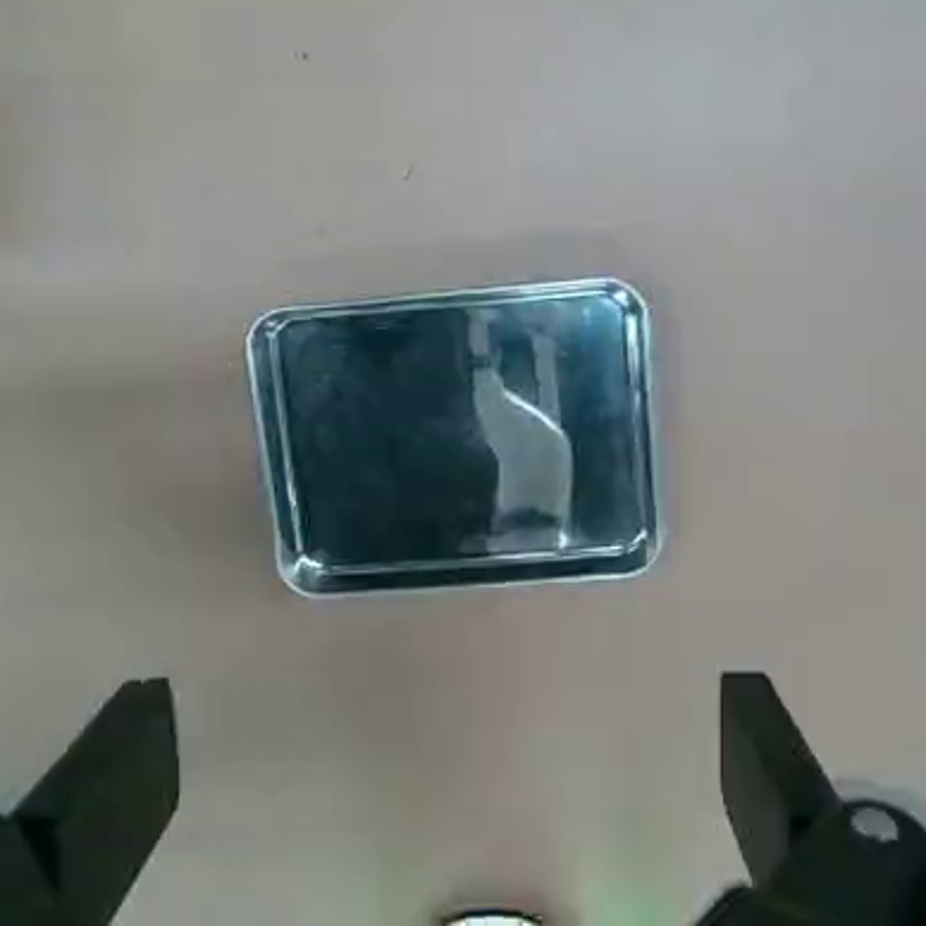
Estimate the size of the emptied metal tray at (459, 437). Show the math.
True size ≈ 26.7 cm
Edges: (261, 450), (652, 425)
Apparent size = √((652 − 261)² + (450 − 425)²) = 392 px
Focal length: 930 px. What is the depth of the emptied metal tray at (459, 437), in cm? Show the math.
Distance = focal length × true size / apparent size = 930 × 26.7 / 392 = 63.3 cm
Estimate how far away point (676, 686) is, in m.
0.659
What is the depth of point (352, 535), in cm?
64.3
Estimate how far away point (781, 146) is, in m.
0.594
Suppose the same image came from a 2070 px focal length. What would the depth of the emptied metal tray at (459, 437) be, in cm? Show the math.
Distance = focal length × true size / apparent size = 2070 × 26.7 / 392 = 141.0 cm
